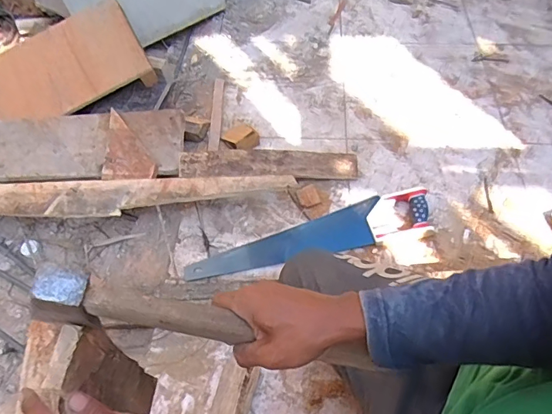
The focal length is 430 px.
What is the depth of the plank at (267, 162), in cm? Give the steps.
Edges: (179, 162), (357, 165)
True span ~ 40.1 cm
Span in the image = sqrt((357 - 179)**2 + (165 - 162)**2) = 178 px
Distance from the camera = focal length * true span / span in the image = 430 * 40.1 / 178 = 96.9 cm
